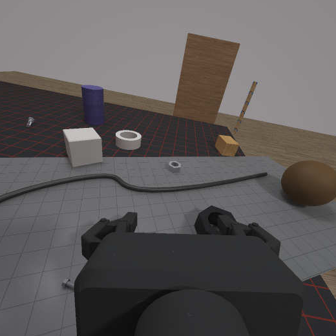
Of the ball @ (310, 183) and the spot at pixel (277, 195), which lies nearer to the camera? The ball @ (310, 183), I think.
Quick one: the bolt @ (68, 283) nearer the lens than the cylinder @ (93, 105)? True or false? true
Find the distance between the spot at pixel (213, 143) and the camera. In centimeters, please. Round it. Roughly 40cm.
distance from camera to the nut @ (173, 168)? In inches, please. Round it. 10in from the camera.
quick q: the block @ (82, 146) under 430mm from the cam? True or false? true
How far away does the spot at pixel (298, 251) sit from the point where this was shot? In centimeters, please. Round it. The spot at pixel (298, 251) sits about 18cm away.
